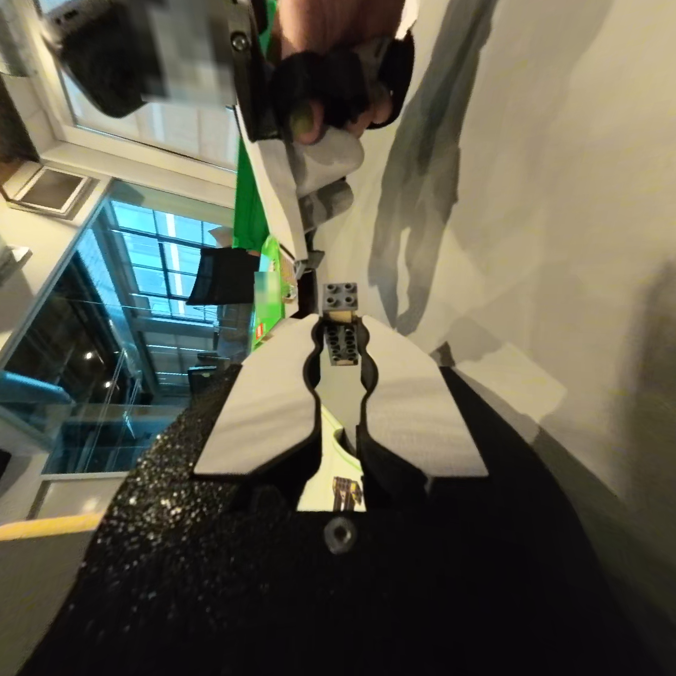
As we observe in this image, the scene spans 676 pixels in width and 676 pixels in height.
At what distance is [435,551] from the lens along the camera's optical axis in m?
0.048

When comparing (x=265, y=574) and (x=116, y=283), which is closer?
(x=265, y=574)

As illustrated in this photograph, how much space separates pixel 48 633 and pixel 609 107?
0.185 meters

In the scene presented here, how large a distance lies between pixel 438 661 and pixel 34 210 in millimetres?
4444

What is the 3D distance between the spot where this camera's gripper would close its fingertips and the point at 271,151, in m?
0.086

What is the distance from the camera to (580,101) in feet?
0.333

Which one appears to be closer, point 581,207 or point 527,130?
point 581,207

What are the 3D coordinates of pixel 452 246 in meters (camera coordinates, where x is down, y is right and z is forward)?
(-0.050, 0.063, 0.156)

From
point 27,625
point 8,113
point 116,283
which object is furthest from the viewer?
point 116,283

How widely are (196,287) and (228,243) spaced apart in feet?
9.875

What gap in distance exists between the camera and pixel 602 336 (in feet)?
0.286

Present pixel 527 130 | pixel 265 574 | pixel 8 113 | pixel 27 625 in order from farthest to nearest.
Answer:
pixel 8 113 → pixel 27 625 → pixel 527 130 → pixel 265 574

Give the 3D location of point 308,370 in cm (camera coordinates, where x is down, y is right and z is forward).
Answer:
(1.1, -1.0, 9.6)

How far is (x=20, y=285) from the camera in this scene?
8.260ft

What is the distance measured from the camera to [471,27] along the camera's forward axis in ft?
0.534

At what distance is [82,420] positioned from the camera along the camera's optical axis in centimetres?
321.2

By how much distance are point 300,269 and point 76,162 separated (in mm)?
4748

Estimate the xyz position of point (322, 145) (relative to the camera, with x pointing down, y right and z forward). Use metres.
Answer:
(-0.100, -0.008, 0.148)

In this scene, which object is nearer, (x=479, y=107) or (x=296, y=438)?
(x=296, y=438)

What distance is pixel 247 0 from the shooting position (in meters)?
0.129

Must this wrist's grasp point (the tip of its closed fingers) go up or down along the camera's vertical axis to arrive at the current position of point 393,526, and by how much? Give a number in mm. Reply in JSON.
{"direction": "down", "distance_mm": 43}

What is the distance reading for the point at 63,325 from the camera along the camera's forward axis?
367.7 centimetres

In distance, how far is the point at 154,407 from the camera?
12.205 feet

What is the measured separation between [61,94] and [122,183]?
0.874m

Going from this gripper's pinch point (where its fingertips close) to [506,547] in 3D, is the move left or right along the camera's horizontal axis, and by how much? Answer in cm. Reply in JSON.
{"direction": "right", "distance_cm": 3.0}

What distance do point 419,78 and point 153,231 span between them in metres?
5.288

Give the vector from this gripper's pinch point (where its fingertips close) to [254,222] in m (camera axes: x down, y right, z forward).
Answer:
(-0.188, -0.142, 0.340)
